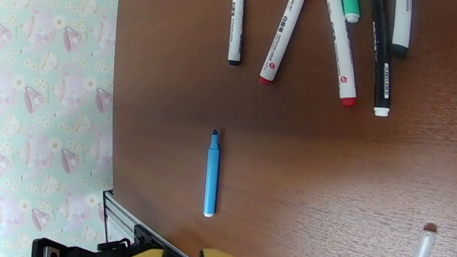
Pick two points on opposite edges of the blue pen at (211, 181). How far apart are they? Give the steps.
Actual size ≈ 12.4 cm
Edges: (209, 217), (215, 128)
Apparent size = √((215 - 209)² + (217 - 128)²) = 89 px
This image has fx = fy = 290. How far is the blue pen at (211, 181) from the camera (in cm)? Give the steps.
Distance = focal length × actual size / apparent size = 290 × 12.4 / 89 = 40.4 cm
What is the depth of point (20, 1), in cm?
61.3
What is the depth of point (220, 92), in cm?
39.1
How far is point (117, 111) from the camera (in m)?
0.690
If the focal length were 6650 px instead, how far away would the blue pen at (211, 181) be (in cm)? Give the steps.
Distance = focal length × actual size / apparent size = 6650 × 12.4 / 89 = 926.5 cm
